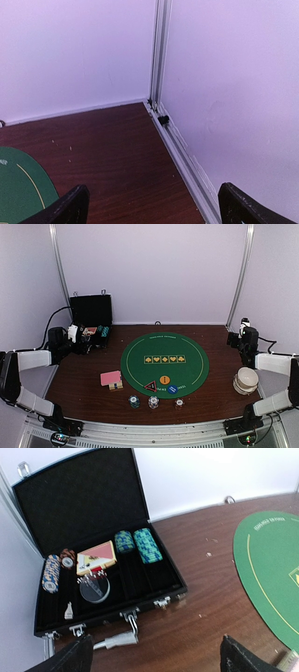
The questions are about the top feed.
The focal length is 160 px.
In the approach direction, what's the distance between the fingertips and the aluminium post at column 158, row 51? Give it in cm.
39.4 centimeters
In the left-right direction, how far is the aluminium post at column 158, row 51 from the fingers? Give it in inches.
0.6 inches right
